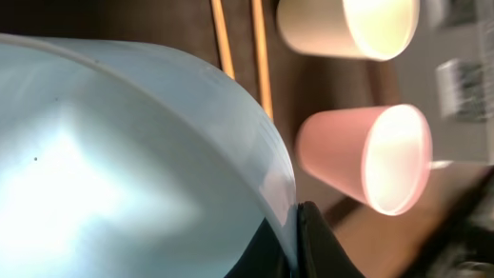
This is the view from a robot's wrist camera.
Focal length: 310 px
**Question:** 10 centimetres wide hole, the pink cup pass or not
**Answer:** Yes

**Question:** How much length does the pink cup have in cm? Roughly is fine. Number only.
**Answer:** 10

